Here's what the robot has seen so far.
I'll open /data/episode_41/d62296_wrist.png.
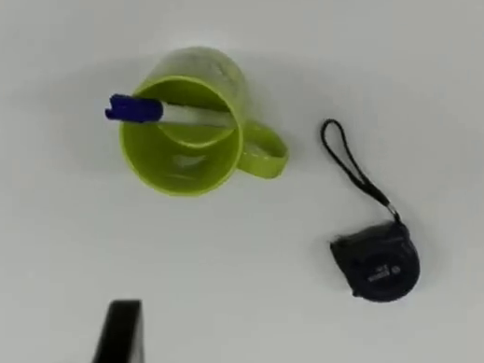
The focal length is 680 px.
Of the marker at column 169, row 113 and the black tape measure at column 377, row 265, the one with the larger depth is the black tape measure.
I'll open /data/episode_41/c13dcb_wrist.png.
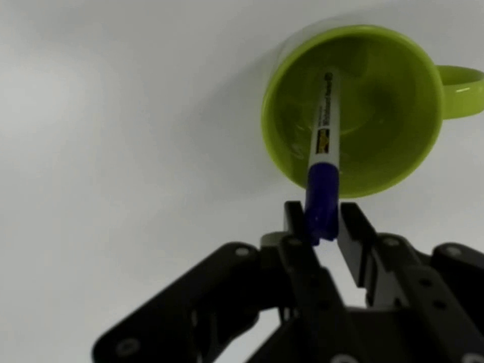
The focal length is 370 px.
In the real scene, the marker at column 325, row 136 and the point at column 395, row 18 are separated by 0.116 m, point to point.
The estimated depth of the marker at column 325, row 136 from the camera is 0.185 m.
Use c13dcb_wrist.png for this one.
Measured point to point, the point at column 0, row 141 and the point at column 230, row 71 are 0.200 m apart.
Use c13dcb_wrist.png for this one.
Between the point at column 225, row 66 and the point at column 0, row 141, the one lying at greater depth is the point at column 0, row 141.
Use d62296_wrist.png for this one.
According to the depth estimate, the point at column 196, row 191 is 0.483 m from the camera.
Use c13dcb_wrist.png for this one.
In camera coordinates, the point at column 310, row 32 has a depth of 0.249 m.
